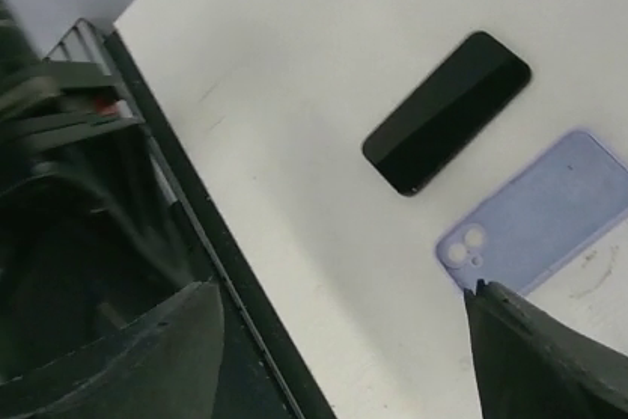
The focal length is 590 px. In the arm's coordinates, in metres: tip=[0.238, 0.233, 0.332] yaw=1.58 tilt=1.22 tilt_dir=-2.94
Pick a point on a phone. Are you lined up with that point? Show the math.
Phone: at (478, 80)
Spot straight below the gripper: (549, 361)
Offset right in the image: about -0.035 m
Offset up in the image: about 0.224 m
Image right, in the arm's axes = (cos(yaw), sin(yaw)) = (cos(1.58), sin(1.58)) = (-0.009, 1.000)
Image up, in the arm's axes = (-sin(yaw), cos(yaw)) = (-1.000, -0.009)
Move = offset right * image right + offset up * image up = -0.035 * (-0.009, 1.000) + 0.224 * (-1.000, -0.009) = (-0.224, -0.037) m
Goal = tip + move = (0.238, 0.233) + (-0.224, -0.037) = (0.014, 0.196) m
Length of the move = sqrt((-0.224)^2 + (-0.037)^2) = 0.227 m
Lined up (within 0.02 m)? 0.227 >= 0.02, so no
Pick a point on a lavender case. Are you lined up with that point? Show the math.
Lavender case: at (576, 193)
Spot straight below the gripper: (549, 361)
Offset right in the image: about 0.030 m
Offset up in the image: about 0.119 m
Image right, in the arm's axes = (cos(yaw), sin(yaw)) = (cos(1.58), sin(1.58)) = (-0.009, 1.000)
Image up, in the arm's axes = (-sin(yaw), cos(yaw)) = (-1.000, -0.009)
Move = offset right * image right + offset up * image up = 0.030 * (-0.009, 1.000) + 0.119 * (-1.000, -0.009) = (-0.119, 0.029) m
Goal = tip + move = (0.238, 0.233) + (-0.119, 0.029) = (0.119, 0.262) m
Length of the move = sqrt((-0.119)^2 + 0.029^2) = 0.122 m
Lined up (within 0.02 m)? 0.122 >= 0.02, so no
